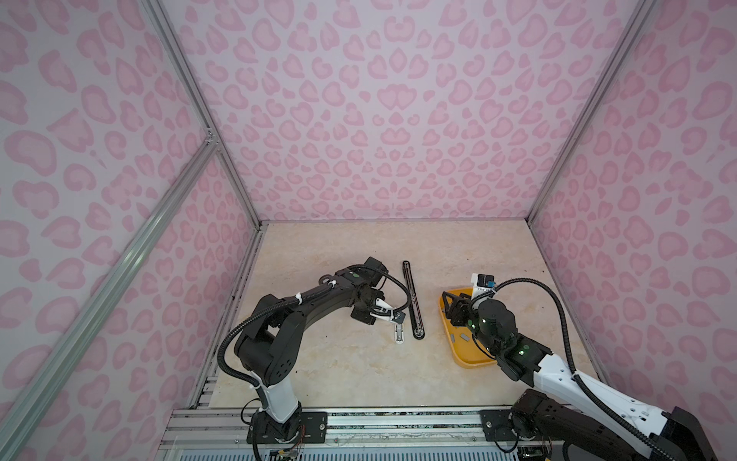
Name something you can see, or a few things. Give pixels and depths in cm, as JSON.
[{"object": "aluminium frame bar", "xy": [207, 145], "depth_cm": 91.1}]
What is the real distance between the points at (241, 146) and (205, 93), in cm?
18.1
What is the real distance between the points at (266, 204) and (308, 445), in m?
0.875
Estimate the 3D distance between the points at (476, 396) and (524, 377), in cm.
26.9
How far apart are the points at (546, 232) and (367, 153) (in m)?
0.797
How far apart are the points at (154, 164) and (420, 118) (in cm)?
76.9
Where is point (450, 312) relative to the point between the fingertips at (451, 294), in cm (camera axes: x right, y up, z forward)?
-2.4, -3.3, -8.2
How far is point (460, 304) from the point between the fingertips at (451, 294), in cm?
11.0
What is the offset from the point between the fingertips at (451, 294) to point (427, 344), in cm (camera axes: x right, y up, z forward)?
-5.6, -17.1, 8.9
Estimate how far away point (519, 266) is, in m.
1.086
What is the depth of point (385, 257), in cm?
110.9
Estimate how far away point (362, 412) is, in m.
0.781
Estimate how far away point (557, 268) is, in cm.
111.3
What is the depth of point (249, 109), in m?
0.907
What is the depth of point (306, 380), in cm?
83.0
